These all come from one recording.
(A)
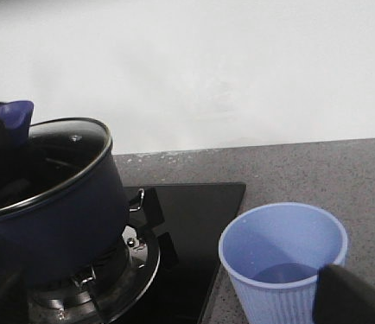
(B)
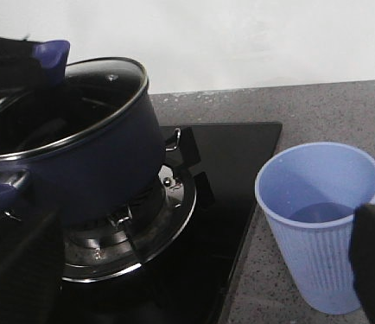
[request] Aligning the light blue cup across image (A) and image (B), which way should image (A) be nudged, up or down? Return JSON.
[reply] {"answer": "up"}
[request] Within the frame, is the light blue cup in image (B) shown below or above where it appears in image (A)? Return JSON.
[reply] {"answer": "above"}
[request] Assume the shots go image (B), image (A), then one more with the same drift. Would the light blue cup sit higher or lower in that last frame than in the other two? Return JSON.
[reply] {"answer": "lower"}
